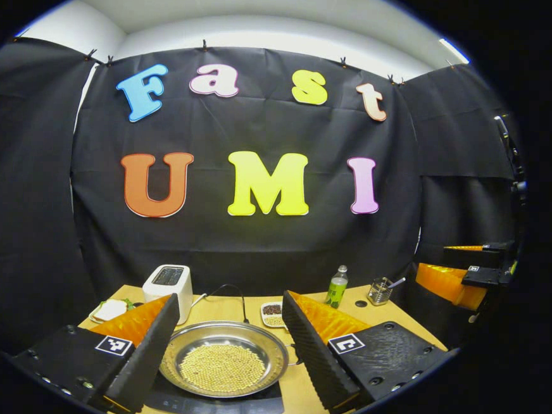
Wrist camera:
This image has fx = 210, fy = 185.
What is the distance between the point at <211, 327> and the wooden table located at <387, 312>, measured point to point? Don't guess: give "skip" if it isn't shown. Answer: 62.3 cm
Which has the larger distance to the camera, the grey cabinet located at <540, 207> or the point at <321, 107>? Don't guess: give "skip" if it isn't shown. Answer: skip
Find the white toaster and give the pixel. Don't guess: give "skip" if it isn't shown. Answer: <169, 283>
